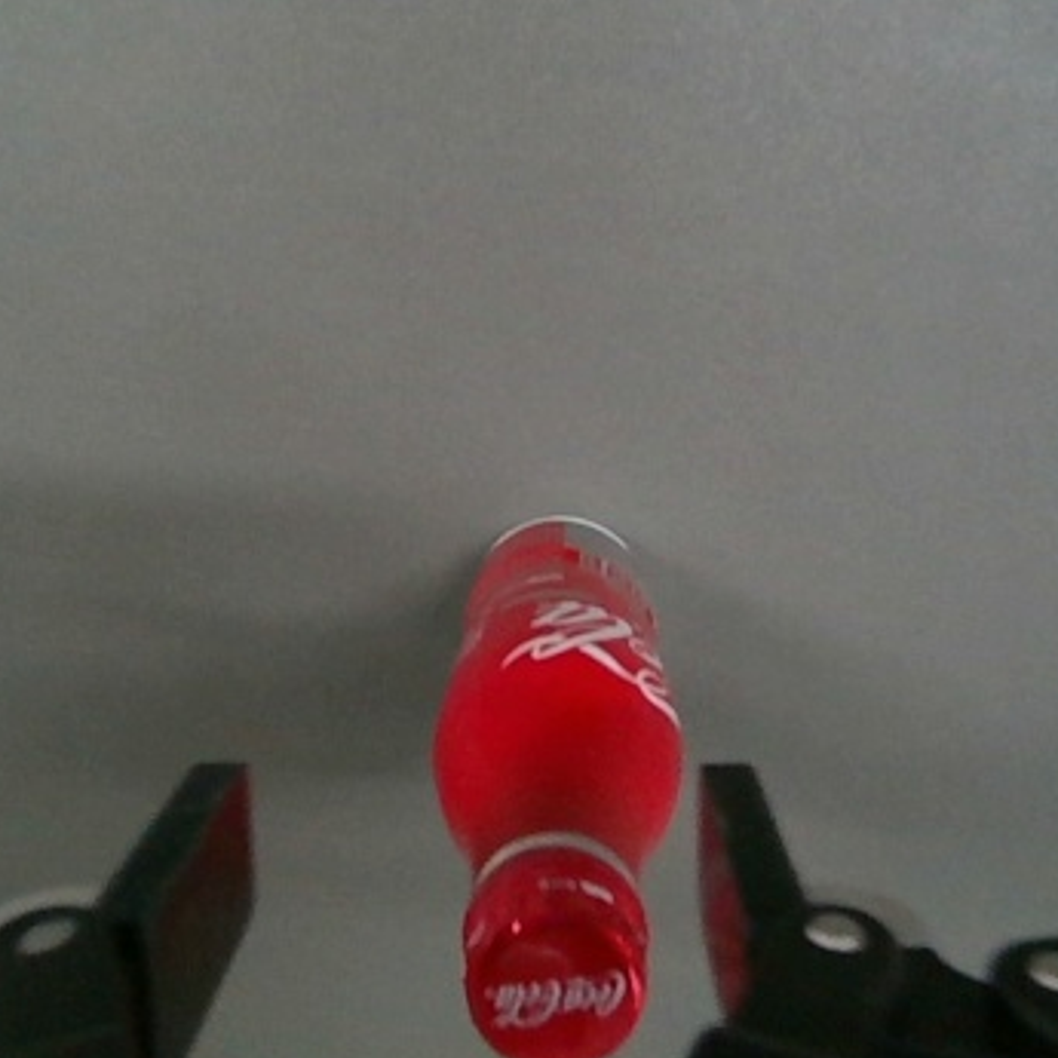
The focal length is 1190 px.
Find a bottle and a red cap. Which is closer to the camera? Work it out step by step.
Bottle: at (556, 728), depth ≈ 22.9 cm
Red cap: at (556, 921), depth ≈ 17.9 cm
Comparison: 17.9 < 22.9
Answer: red cap
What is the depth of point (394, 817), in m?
0.361
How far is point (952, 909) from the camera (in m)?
0.364
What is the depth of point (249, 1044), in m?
0.371
